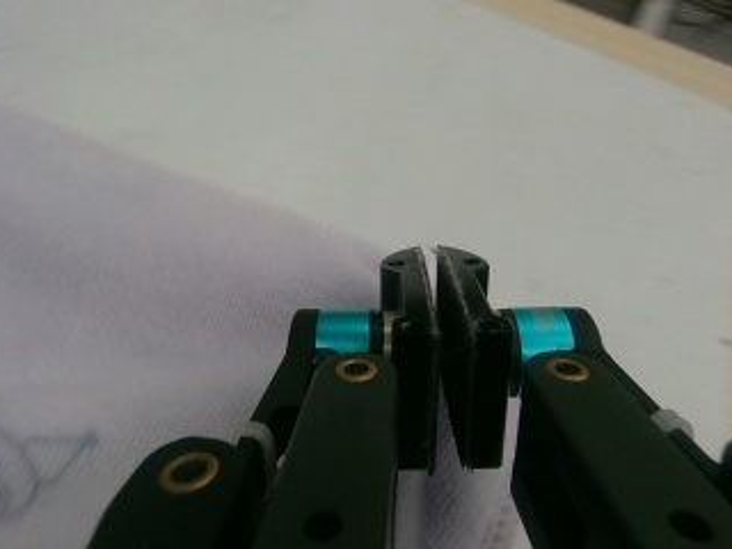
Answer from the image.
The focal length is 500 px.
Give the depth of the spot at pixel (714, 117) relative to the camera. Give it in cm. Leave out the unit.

20.9

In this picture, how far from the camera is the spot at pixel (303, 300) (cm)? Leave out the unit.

13.8

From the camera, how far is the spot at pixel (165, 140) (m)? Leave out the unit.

0.164

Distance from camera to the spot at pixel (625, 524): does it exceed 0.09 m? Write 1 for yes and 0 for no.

0

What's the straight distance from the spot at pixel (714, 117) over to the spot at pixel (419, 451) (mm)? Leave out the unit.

215

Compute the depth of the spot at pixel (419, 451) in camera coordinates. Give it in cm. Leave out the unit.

8.1

